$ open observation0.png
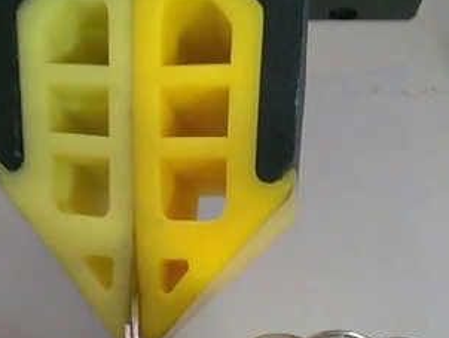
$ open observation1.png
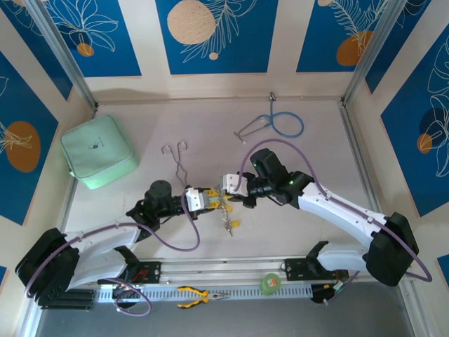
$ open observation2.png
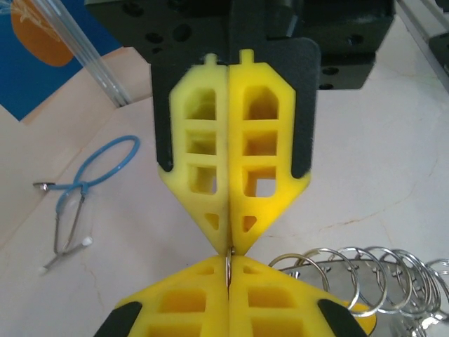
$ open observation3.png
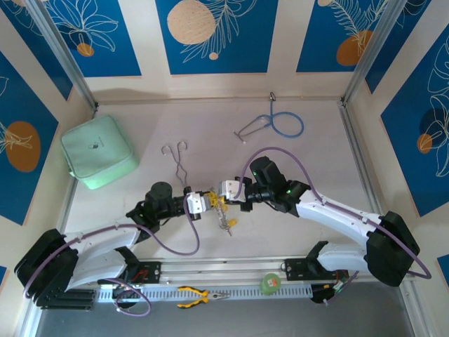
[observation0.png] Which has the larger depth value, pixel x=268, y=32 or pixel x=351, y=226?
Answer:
It's pixel x=351, y=226.
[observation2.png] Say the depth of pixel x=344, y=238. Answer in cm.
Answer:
Approximately 24.4 centimeters.
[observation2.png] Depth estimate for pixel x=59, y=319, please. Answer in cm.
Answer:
About 31.8 centimeters from the camera.
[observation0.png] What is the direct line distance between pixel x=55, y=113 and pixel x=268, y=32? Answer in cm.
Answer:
roughly 3.7 centimeters
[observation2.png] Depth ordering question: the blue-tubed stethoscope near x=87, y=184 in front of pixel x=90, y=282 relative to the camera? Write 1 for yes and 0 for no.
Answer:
0
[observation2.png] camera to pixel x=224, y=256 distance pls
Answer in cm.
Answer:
Approximately 9.0 centimeters.
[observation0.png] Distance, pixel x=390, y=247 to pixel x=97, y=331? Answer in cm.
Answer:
Around 17.2 centimeters, point to point.
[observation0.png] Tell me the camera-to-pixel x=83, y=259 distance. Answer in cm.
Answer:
Roughly 9.5 centimeters from the viewpoint.
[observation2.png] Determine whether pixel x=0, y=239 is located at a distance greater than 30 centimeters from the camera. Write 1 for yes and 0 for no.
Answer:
1
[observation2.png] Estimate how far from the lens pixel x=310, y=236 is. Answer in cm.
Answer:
About 25.9 centimeters from the camera.
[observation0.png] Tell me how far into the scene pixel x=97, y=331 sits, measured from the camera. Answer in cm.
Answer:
About 33.0 centimeters.
